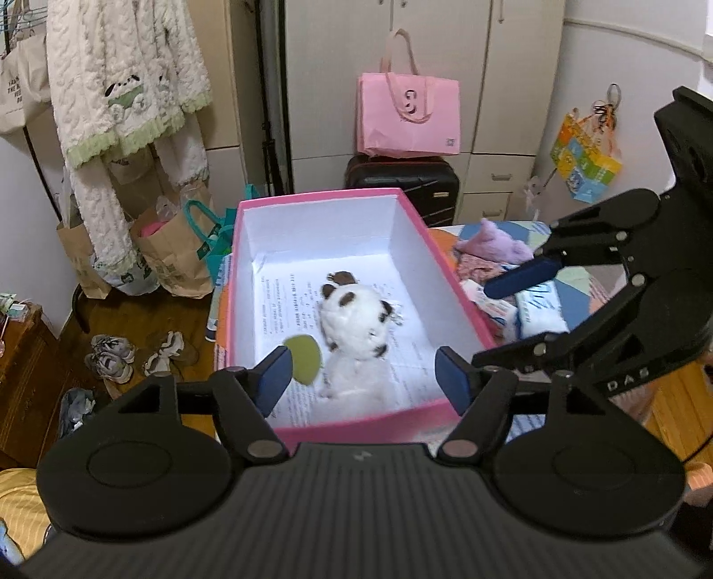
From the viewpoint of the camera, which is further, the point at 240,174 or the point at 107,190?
the point at 240,174

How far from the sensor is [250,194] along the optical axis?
3.019 ft

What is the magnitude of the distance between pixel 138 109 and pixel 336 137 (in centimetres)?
64.0

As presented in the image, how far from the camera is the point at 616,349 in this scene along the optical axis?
4.13 inches

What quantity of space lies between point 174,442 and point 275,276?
15.38 inches

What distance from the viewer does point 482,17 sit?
0.802 metres

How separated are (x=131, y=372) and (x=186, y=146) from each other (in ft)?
2.723

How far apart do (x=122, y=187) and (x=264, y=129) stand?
62.7 centimetres

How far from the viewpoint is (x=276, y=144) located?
1228 millimetres

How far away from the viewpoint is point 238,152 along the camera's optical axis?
1117 millimetres

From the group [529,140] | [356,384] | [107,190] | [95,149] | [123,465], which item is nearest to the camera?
[123,465]

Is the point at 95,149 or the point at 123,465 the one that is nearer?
the point at 123,465

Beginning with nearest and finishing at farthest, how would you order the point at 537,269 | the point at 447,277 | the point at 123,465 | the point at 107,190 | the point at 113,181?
the point at 123,465 < the point at 537,269 < the point at 447,277 < the point at 107,190 < the point at 113,181

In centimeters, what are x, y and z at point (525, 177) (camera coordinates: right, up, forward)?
(73.1, 42.8, 130.1)

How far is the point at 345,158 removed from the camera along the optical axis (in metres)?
1.102

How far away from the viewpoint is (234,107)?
3.263ft

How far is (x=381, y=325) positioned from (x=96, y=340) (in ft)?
4.133

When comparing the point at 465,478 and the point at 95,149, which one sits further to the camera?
the point at 95,149

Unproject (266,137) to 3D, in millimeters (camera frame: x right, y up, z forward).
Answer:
(-379, 557, 1237)

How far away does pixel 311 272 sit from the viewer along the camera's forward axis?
446 mm

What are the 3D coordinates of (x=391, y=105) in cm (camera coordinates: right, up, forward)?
(9.4, 50.9, 90.6)

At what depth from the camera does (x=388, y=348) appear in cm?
36.2

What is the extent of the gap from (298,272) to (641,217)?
0.393 meters
